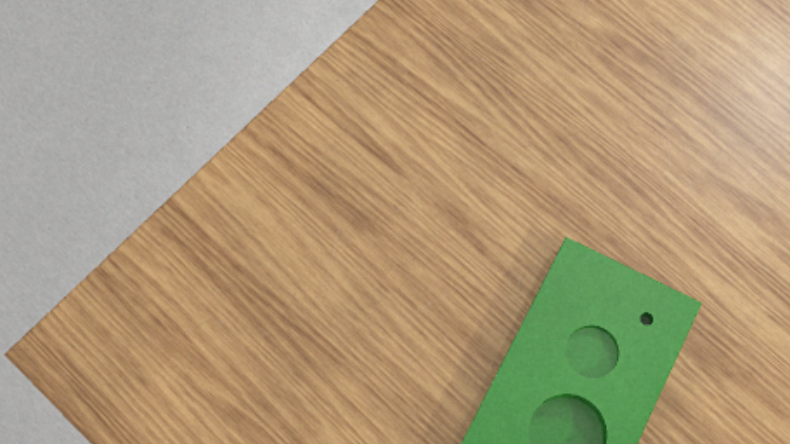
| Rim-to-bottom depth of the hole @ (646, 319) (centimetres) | 0.7 centimeters |
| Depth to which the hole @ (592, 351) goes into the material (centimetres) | 0.5 centimeters |
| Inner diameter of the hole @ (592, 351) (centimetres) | 2.6 centimeters |
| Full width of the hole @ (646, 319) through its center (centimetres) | 0.7 centimeters |
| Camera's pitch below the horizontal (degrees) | 71° |
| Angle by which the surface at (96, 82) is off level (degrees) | 0° |
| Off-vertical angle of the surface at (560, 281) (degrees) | 90° |
